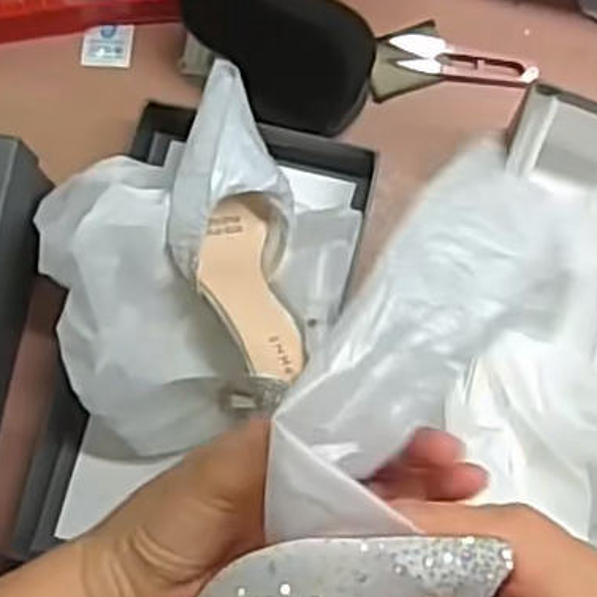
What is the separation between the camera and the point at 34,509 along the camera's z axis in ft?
2.070

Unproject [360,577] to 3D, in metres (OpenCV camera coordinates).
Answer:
(0.020, 0.088, 0.313)

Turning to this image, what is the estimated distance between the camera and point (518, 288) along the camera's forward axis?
36.0 centimetres

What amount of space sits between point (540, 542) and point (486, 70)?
42.3 centimetres

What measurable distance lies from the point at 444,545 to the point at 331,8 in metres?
0.397

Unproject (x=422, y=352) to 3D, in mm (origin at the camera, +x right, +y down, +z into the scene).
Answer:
(44, 19, 346)

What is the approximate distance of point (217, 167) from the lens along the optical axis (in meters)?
0.581

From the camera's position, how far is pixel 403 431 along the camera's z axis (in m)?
0.351

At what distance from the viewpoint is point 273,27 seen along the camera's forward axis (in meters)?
0.624

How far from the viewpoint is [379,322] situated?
0.333m

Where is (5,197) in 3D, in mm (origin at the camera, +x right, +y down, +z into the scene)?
(-174, -61, 584)

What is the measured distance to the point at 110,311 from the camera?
1.879ft

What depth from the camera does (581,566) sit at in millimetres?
326

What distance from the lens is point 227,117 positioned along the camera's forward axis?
0.599m
